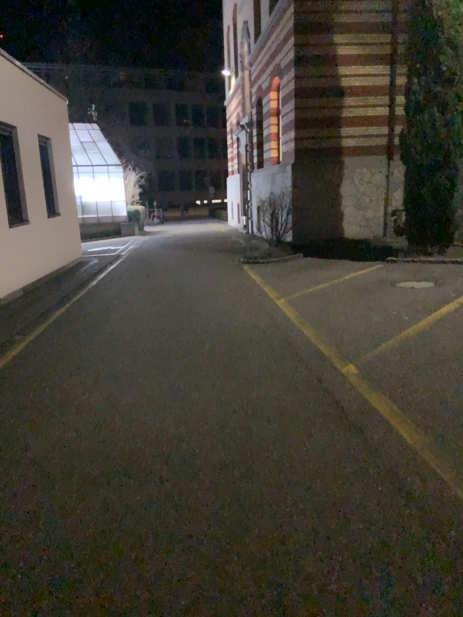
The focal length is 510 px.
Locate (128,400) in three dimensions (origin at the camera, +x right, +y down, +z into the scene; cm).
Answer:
(-81, 77, 400)

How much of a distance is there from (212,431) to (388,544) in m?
1.45

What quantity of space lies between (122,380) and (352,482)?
7.77 feet

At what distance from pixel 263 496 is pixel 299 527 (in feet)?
1.00

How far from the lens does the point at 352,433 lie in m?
3.23

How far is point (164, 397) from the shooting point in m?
4.02

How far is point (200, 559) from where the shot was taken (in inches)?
85.7

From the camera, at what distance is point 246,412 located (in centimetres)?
367

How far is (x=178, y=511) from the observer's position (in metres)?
2.53

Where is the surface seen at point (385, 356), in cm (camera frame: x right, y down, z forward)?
(141, 50, 461)

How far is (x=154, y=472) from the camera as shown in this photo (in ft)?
9.55

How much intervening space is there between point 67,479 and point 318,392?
6.35ft

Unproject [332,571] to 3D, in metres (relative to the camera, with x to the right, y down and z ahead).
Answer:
(0.41, 1.09, 2.06)

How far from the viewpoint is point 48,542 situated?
235cm

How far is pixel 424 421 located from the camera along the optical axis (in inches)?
130

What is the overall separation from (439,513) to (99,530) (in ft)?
5.25

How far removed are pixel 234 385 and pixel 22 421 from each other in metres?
1.63

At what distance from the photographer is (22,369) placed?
4930 millimetres
